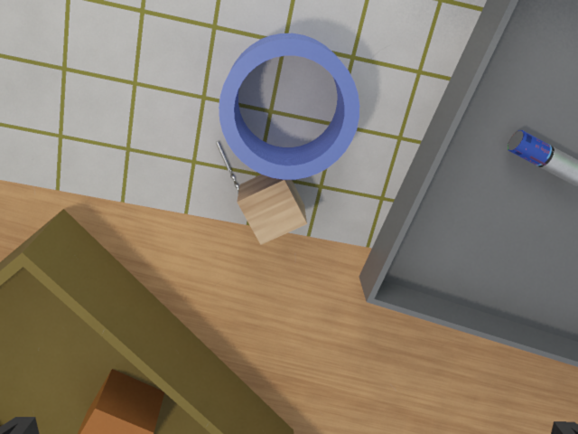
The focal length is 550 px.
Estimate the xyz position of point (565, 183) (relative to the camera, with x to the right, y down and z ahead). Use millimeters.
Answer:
(227, -27, 452)

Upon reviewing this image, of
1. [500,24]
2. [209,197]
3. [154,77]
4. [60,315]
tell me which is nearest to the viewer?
[500,24]

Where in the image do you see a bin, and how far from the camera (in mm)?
[79, 362], 509 mm

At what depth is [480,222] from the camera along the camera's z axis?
1.521 feet

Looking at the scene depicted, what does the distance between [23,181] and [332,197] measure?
250mm

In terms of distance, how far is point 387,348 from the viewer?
1.690 ft

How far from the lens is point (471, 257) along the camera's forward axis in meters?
0.48

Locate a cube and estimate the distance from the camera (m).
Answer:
(271,206), 0.414 m

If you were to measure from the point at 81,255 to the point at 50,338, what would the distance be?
0.376 ft

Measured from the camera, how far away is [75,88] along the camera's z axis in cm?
41.5

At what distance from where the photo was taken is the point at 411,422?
55.0 centimetres

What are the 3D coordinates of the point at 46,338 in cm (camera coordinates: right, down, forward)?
(-21.9, 11.0, 49.8)

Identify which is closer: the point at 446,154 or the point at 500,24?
the point at 500,24

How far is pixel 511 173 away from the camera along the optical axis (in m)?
0.45

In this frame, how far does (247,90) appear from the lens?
1.375ft

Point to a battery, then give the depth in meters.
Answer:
[545,156], 0.423 meters

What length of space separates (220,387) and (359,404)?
144 millimetres

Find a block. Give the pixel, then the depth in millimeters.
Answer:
[123, 407], 481 millimeters

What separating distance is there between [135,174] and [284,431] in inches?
11.19

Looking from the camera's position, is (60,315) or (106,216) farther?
(60,315)

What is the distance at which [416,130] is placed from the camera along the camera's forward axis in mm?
435
